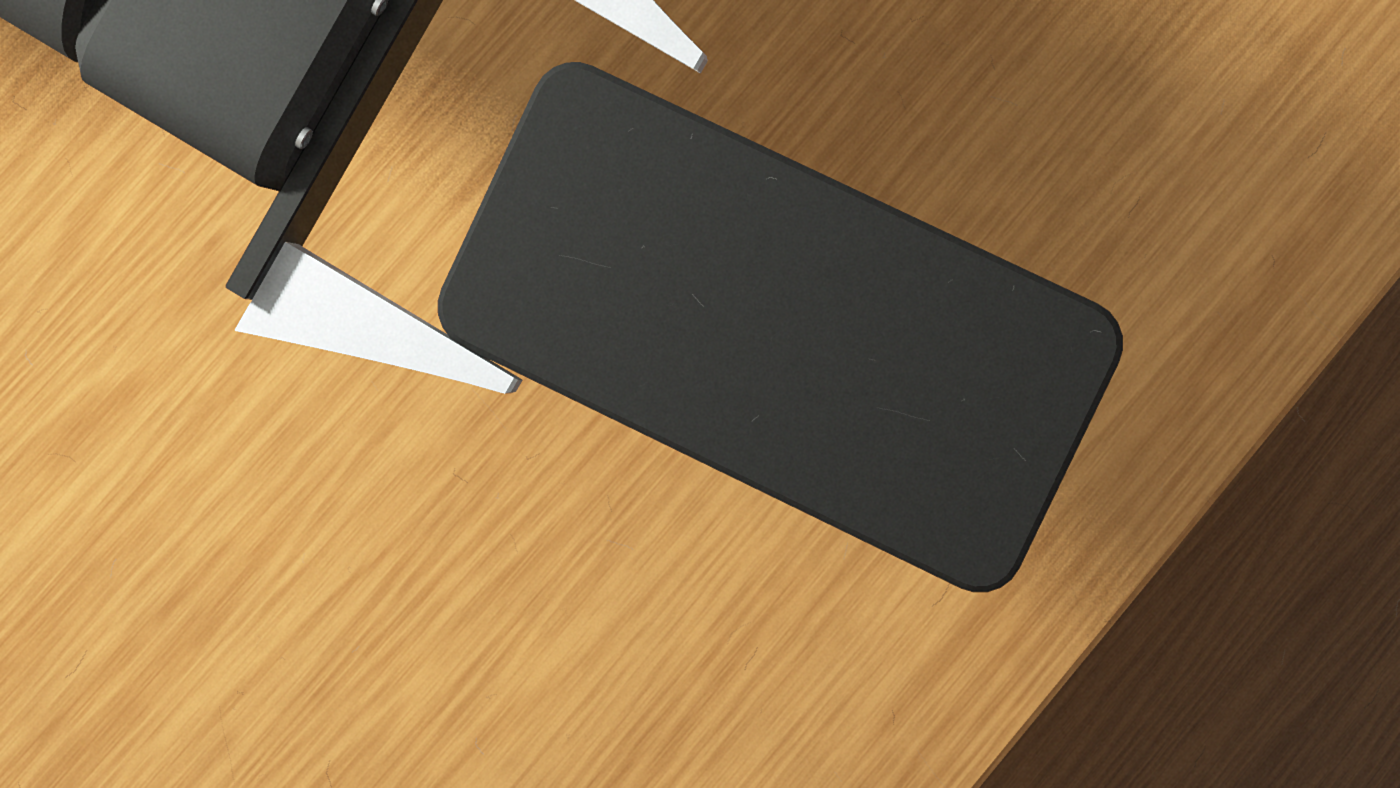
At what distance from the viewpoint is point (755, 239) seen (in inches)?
25.29

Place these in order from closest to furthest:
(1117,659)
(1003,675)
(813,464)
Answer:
(813,464), (1003,675), (1117,659)

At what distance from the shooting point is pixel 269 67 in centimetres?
64.0

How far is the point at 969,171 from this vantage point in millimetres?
988

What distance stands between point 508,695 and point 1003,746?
162 millimetres

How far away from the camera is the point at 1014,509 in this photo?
635 mm

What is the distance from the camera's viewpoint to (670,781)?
3.093 feet

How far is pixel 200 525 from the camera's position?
37.91 inches

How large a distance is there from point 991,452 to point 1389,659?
119.3 cm

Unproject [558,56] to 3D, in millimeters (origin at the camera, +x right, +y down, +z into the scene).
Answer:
(-49, -116, 999)

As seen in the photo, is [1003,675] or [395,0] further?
[1003,675]

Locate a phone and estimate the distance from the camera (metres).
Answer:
(780, 326), 0.642 metres

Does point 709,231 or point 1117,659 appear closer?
point 709,231

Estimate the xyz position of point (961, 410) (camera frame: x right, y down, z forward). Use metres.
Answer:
(0.057, 0.004, 0.636)

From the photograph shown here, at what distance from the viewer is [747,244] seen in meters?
0.643

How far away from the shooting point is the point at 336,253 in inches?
38.73

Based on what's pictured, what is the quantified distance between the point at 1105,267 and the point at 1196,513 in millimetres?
89

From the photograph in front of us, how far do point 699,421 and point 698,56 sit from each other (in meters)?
0.081
